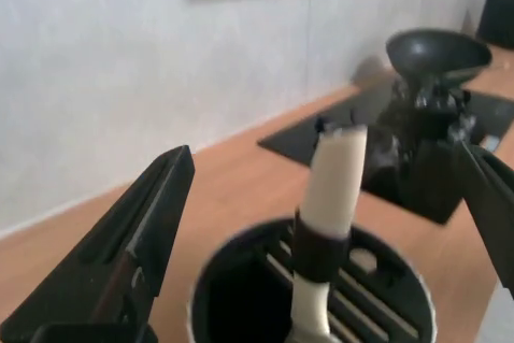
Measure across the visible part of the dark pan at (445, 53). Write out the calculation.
Actual size ≈ 27.0 cm
Edges: (386, 53), (490, 53)
Apparent size = 490 − 386 = 104 px
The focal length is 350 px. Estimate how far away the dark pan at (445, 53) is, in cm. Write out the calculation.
Distance = focal length × actual size / apparent size = 350 × 27.0 / 104 = 90.9 cm
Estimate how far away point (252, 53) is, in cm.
72.3
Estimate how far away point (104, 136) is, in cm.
53.4
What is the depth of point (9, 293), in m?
0.389
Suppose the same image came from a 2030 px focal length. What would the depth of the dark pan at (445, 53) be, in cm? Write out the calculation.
Distance = focal length × actual size / apparent size = 2030 × 27.0 / 104 = 527.0 cm
